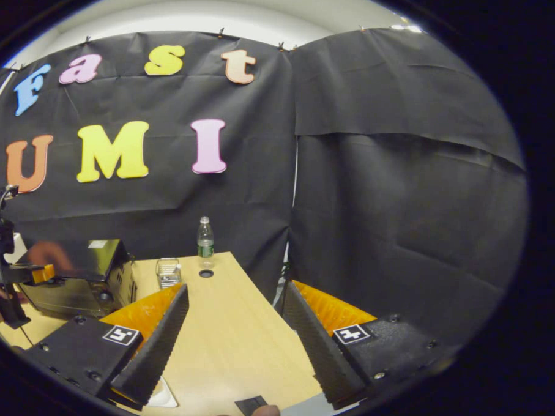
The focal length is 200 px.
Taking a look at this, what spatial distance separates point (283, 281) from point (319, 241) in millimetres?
535

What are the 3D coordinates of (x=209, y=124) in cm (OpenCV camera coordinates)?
(-31.1, -46.9, 83.9)

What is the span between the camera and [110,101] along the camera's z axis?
524 millimetres

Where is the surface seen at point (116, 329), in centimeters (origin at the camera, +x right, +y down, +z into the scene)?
(-7.0, 6.7, 5.0)

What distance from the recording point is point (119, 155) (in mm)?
641

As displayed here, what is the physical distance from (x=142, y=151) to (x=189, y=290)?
70.8cm

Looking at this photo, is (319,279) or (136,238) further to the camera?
(319,279)

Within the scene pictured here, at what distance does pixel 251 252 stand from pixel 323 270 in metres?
0.42

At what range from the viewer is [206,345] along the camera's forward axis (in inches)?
13.20

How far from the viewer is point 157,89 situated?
0.65m

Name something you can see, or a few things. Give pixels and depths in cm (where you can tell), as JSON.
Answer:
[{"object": "clear container", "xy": [168, 271]}, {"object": "oven", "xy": [81, 279], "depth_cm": 22.7}]

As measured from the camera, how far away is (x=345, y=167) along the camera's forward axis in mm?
805

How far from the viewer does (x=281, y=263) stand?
1263mm

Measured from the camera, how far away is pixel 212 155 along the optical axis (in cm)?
87.6

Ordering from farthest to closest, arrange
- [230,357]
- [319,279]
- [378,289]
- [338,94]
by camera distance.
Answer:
[319,279] → [338,94] → [378,289] → [230,357]

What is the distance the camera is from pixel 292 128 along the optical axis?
3.384ft

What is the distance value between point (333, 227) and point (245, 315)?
1.928 ft

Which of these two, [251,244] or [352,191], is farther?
[251,244]
